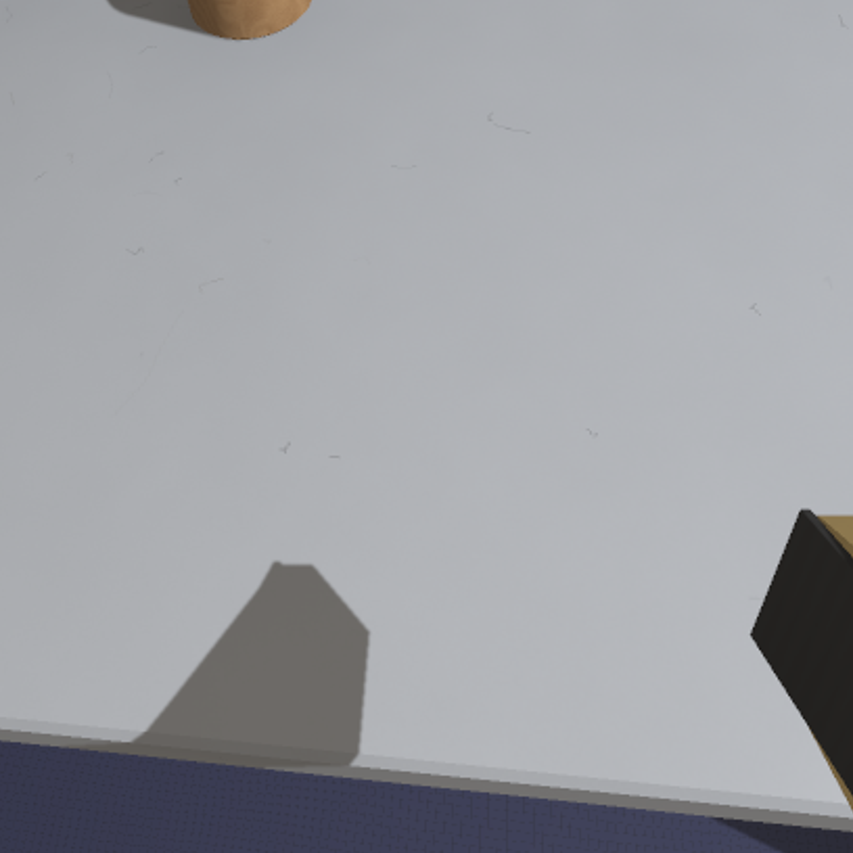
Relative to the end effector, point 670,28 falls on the right.
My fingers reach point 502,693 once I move 0.03 meters right, 0.06 meters down and 0.04 meters forward.
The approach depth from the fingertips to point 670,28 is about 0.19 meters.
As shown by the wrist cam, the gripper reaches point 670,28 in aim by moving up.
